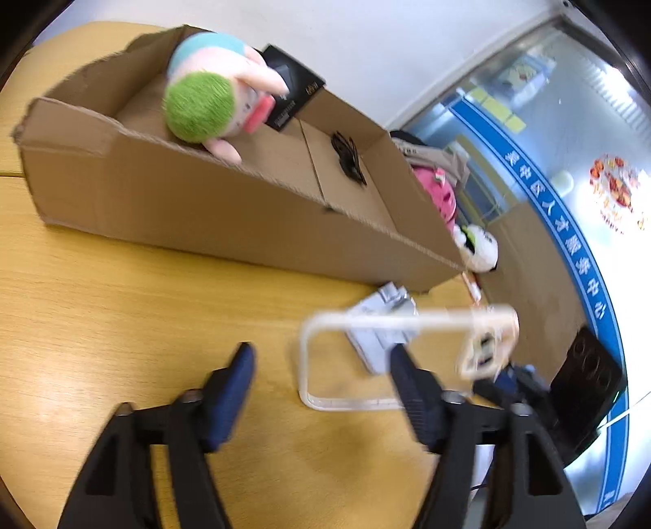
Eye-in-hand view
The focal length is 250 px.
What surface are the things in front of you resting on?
They are on a yellowish wood-grain tabletop.
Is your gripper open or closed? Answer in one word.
Open
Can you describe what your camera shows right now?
My black gripper fingers are over a wooden table with a clear phone case, a small pale grey object and an open cardboard box holding a plush toy, a black card-like item and a black cable, with more toys near a window in the background.
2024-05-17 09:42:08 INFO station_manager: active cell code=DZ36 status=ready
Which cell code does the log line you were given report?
The log line reports cell code DZ36.
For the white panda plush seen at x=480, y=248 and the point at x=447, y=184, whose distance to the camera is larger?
The white panda plush seen at x=480, y=248
